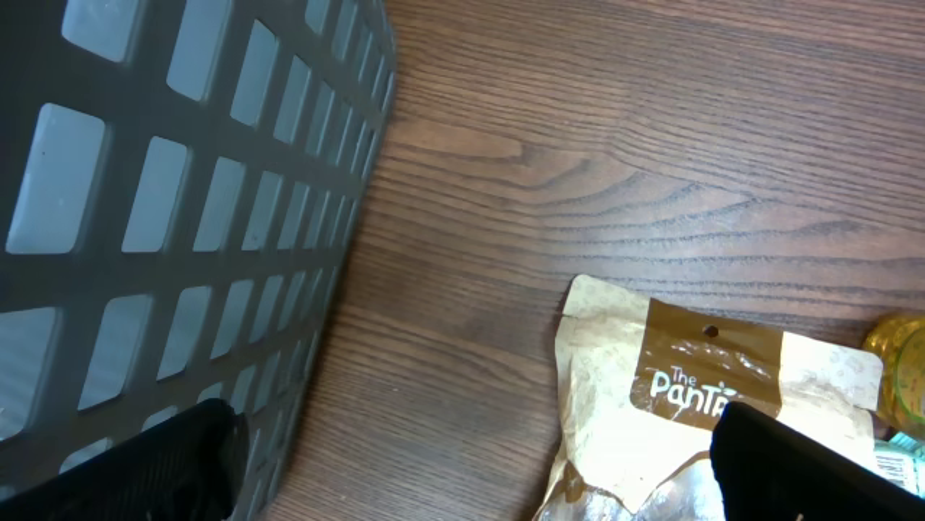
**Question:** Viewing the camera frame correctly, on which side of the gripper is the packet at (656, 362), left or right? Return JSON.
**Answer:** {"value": "right"}

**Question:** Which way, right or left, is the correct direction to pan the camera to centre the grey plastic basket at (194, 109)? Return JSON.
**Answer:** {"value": "left"}

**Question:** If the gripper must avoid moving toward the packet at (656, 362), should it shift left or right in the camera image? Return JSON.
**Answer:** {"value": "left"}

